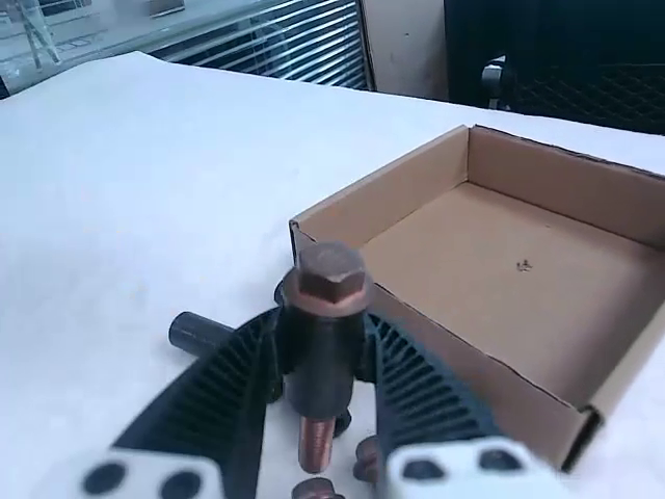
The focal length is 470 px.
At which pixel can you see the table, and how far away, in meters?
(126, 187), 0.363 meters

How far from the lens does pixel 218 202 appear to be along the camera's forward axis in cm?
33.9

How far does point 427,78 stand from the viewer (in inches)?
50.56

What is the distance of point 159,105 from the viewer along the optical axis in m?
0.50

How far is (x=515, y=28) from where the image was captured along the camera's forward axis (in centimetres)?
68.6

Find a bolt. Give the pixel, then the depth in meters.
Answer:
(327, 272), 0.100 meters

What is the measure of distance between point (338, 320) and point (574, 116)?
73.2 centimetres

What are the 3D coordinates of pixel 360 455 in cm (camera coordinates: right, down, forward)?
(0.7, 7.7, 17.5)

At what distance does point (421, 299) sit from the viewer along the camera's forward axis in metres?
0.25

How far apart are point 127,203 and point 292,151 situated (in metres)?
0.14

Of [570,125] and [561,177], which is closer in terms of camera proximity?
[561,177]

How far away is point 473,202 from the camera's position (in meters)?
0.31

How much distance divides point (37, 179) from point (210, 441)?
1.274 ft

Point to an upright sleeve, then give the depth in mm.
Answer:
[320, 364], 111 mm

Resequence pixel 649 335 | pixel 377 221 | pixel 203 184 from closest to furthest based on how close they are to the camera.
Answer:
pixel 649 335 → pixel 377 221 → pixel 203 184

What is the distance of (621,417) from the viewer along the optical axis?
18.8 centimetres

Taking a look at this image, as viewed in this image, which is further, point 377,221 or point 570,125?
point 570,125

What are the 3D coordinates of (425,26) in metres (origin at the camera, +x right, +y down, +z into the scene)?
(0.213, -0.568, 1.197)

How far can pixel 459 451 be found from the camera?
79 millimetres

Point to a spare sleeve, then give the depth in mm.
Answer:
[200, 333], 219 mm

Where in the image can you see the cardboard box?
[457, 364]

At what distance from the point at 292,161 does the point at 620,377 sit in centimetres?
28.6
